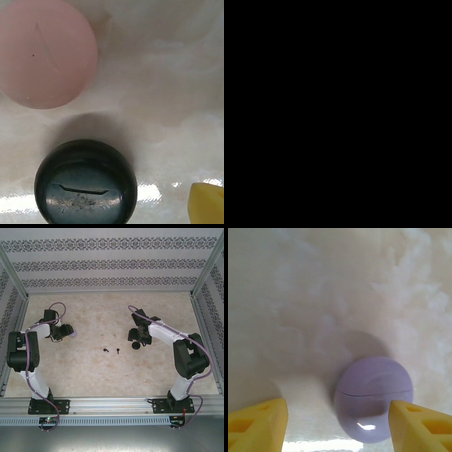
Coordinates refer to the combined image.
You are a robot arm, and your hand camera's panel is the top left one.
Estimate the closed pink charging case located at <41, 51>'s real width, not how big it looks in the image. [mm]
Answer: 47
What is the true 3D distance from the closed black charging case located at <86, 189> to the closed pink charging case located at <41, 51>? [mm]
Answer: 64
